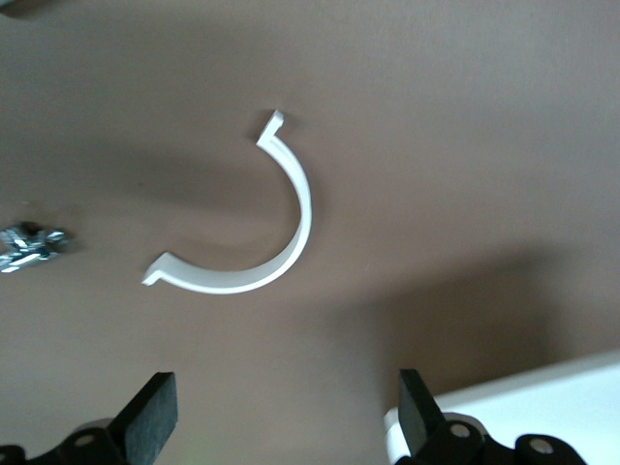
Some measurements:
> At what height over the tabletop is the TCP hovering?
7.3 inches
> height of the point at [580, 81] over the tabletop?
0.0 inches
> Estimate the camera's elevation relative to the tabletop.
11.7 inches
